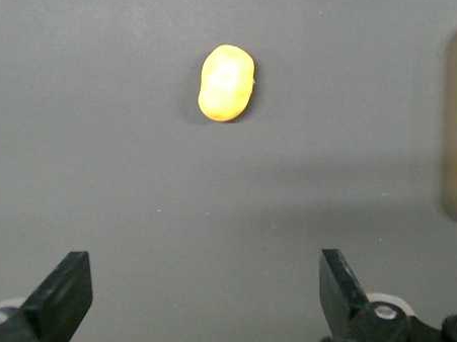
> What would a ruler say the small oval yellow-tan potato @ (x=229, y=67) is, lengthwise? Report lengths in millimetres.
Around 92 mm.
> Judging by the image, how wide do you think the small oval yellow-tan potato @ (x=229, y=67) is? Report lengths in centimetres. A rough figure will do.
Around 6 cm.
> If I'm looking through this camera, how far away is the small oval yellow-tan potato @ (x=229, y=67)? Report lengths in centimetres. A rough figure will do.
Around 47 cm.
